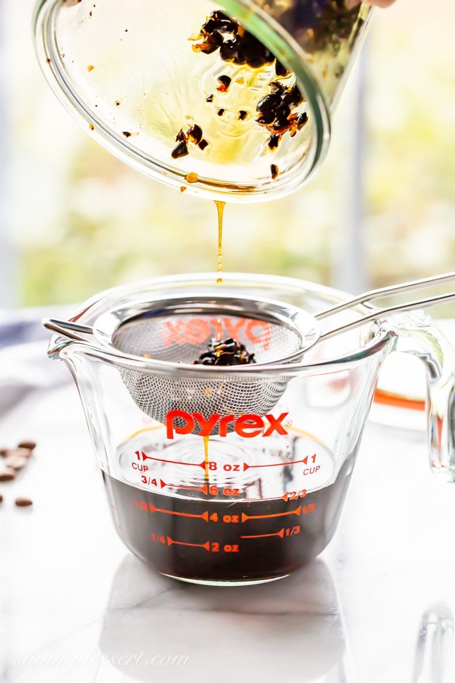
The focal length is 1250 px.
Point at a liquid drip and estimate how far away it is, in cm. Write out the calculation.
Pixel: (220, 239)
Edges: (219, 283), (220, 201)
Span in pixels = sqrt((220 - 219)**2 + (283 - 201)**2) = 82 px
Physical span ~ 2.7 cm
Distance = focal length * physical span / span in pixels = 1250 * 2.7 / 82 = 41.2 cm
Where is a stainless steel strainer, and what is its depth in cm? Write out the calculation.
Pixel: (191, 338)
Edges: (44, 322), (310, 347)
Span in pixels = sqrt((310 - 44)**2 + (347 - 322)**2) = 267 px
Physical span ~ 9.1 cm
Distance = focal length * physical span / span in pixels = 1250 * 9.1 / 267 = 42.6 cm
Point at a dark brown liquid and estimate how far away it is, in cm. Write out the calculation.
Pixel: (226, 532)
Edges: (117, 528), (332, 532)
Span in pixels = sqrt((332 - 117)**2 + (532 - 528)**2) = 215 px
Physical span ~ 6.4 cm
Distance = focal length * physical span / span in pixels = 1250 * 6.4 / 215 = 37.2 cm
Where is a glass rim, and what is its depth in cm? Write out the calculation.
Pixel: (206, 371)
Edges: (53, 335), (392, 332)
Span in pixels = sqrt((392 - 53)**2 + (335 - 332)**2) = 339 px
Physical span ~ 9.9 cm
Distance = focal length * physical span / span in pixels = 1250 * 9.9 / 339 = 36.5 cm
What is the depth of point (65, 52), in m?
0.38
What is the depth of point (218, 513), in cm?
36.4
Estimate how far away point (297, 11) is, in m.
0.33
